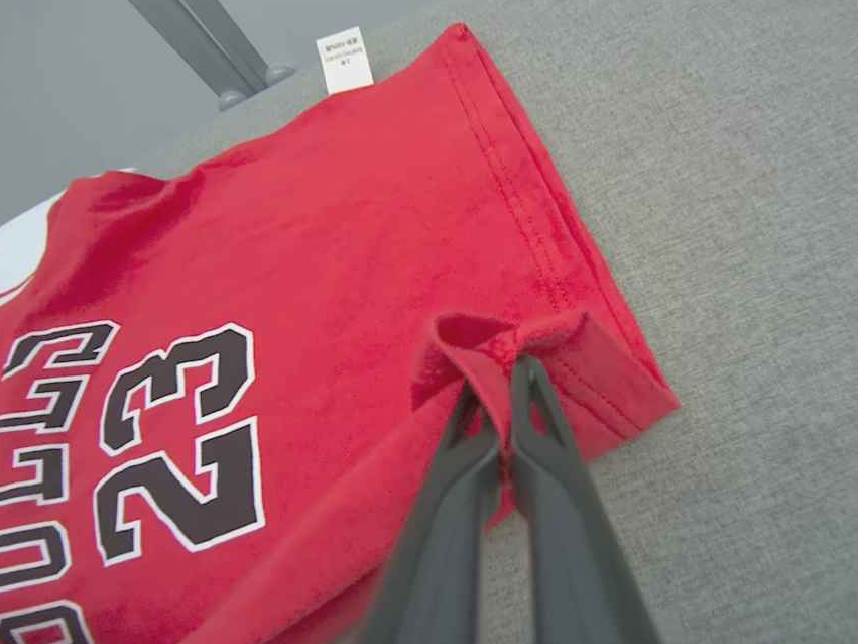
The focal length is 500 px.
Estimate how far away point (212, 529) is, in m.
0.181
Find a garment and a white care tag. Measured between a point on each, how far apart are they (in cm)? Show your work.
Garment: pixel (153, 434), depth ≈ 20.4 cm
White care tag: pixel (347, 69), depth ≈ 26.8 cm
Gap across the image ≈ 19.5 cm
Depth gap = 26.8 - 20.4 = 6.4 cm
Total distance = √(gap across the image² + depth gap²) = √(19.5² + 6.4²) = 20.5 cm
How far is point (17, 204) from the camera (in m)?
0.629
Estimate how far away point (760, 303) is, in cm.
16.5
